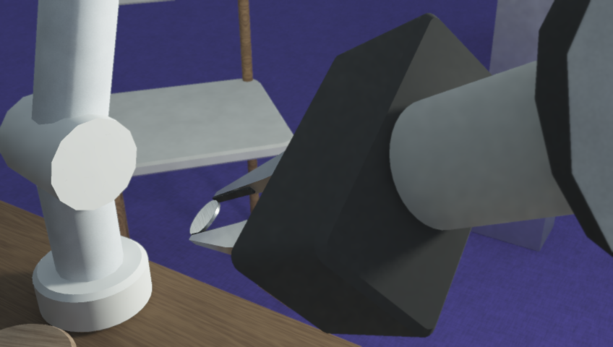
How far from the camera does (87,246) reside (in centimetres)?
49.6

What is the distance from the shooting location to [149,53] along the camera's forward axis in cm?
345.6

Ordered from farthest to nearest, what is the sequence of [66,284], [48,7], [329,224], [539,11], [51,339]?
[539,11] > [66,284] > [48,7] > [51,339] > [329,224]

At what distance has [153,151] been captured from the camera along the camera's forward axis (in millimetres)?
1523

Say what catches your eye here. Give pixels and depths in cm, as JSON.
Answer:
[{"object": "coin", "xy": [205, 217], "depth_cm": 39.7}]

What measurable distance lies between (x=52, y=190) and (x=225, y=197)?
12.9 centimetres

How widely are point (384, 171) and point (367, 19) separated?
3788mm

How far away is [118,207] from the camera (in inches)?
59.60

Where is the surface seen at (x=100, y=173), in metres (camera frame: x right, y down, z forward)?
(-0.137, 0.000, 0.468)

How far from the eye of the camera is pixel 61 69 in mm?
443

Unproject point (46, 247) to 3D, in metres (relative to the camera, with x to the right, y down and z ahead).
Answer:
(-0.224, 0.064, 0.608)

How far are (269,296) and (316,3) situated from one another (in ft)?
9.024

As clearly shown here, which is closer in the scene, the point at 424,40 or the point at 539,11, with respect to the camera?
the point at 424,40

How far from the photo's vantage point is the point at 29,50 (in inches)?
138.81

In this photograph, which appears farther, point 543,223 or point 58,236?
point 543,223

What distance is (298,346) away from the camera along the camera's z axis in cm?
49.8

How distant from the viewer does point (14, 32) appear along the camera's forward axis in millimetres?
3789

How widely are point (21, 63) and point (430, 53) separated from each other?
342.5 cm
